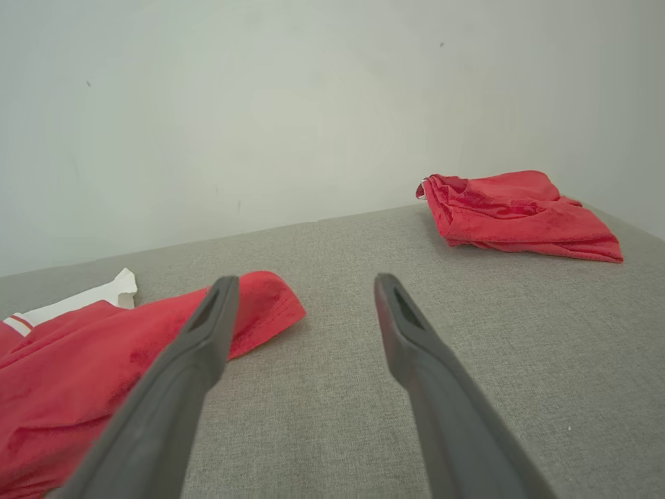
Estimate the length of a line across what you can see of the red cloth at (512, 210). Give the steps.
Real span ≈ 16.5 cm
Edge pixels: (428, 202), (598, 219)
Span in the image = √((598 − 428)² + (219 − 202)²) = 171 px
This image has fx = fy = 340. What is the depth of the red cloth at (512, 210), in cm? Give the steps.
Distance = focal length × real span / span in the image = 340 × 16.5 / 171 = 32.8 cm
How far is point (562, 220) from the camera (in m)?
0.31
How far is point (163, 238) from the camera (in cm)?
66.9
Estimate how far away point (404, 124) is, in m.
0.58
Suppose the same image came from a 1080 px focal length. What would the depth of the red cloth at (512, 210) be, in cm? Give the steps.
Distance = focal length × real span / span in the image = 1080 × 16.5 / 171 = 104.2 cm
